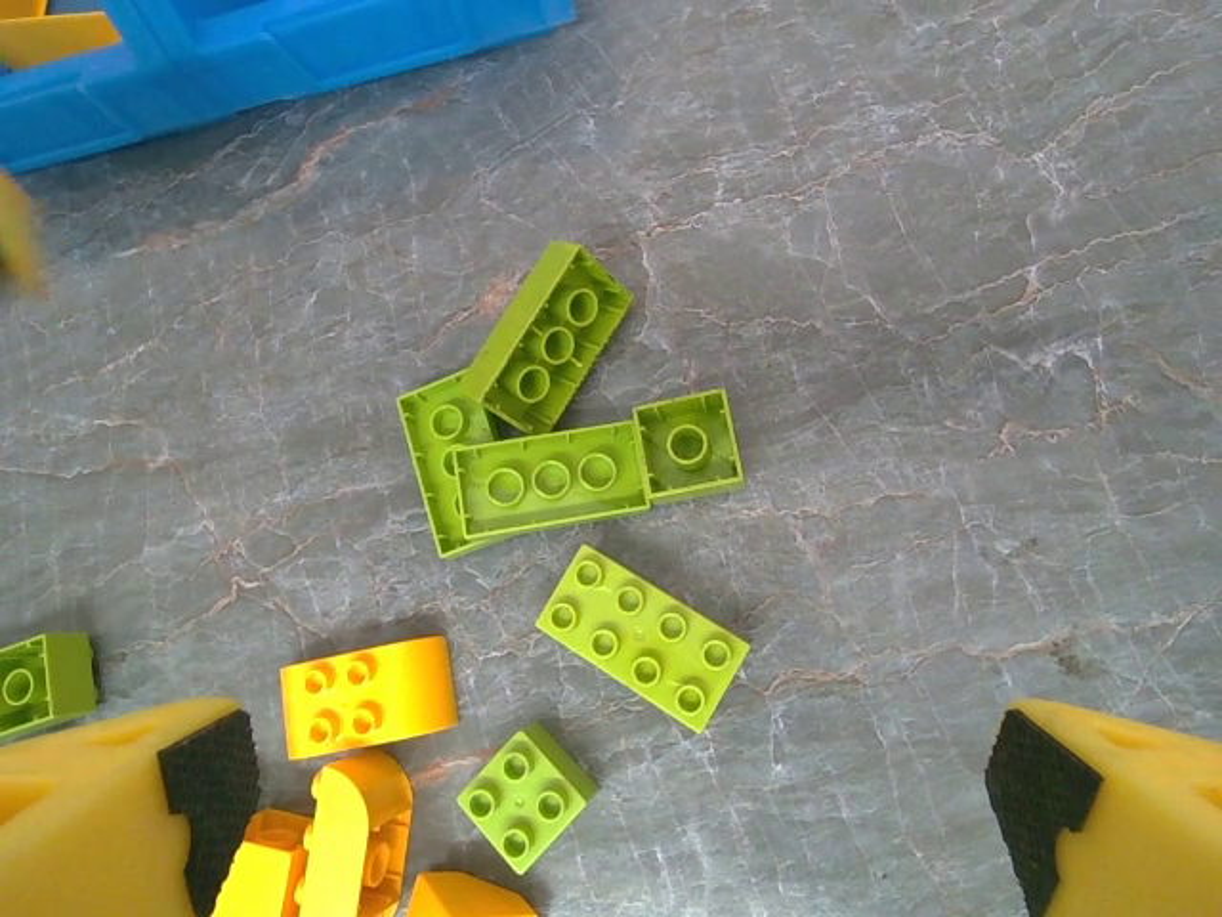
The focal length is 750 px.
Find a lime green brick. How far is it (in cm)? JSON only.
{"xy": [634, 631], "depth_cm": 23.9}
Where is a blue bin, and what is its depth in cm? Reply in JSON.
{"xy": [197, 62], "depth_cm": 28.3}
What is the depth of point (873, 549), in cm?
25.0
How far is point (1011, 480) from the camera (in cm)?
24.6
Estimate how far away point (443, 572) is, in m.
0.277
